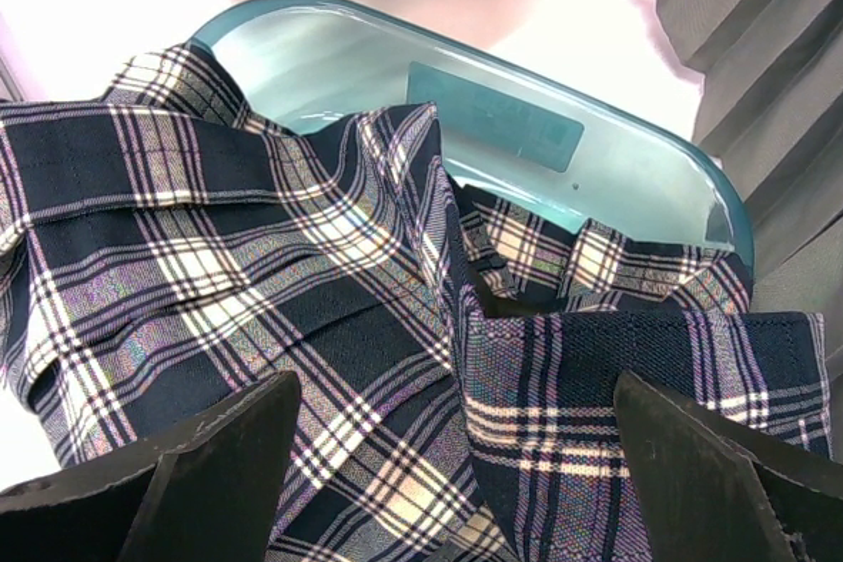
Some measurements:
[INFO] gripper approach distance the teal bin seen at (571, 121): 25.3 centimetres
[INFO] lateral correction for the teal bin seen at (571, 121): right
